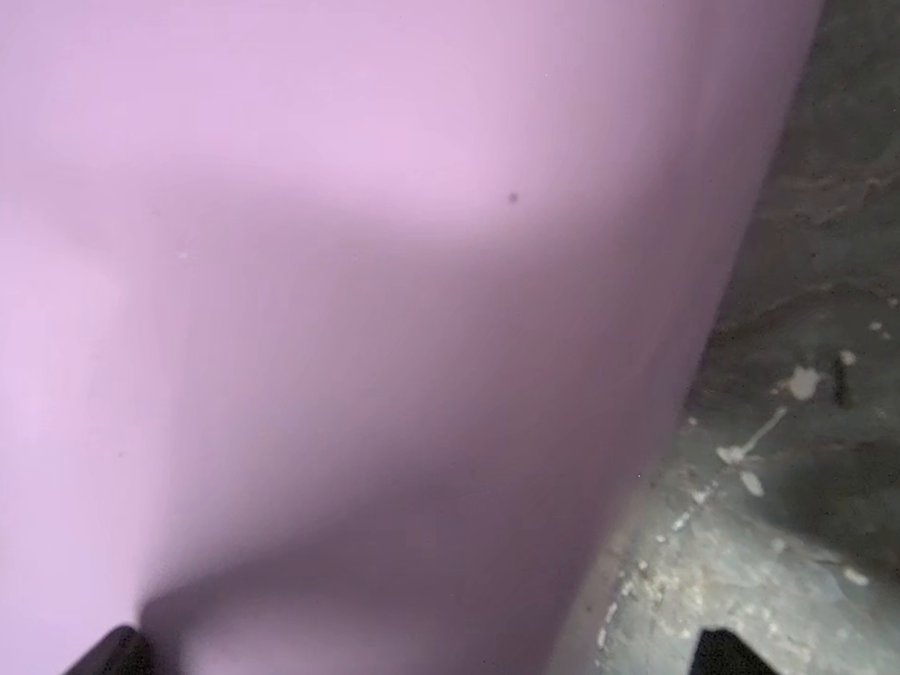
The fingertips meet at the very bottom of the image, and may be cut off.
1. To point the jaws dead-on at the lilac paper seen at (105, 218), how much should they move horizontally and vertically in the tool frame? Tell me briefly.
Move the gripper 38 mm left and 62 mm up.
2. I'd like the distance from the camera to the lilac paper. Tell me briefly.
Roughly 76 mm from the viewpoint.
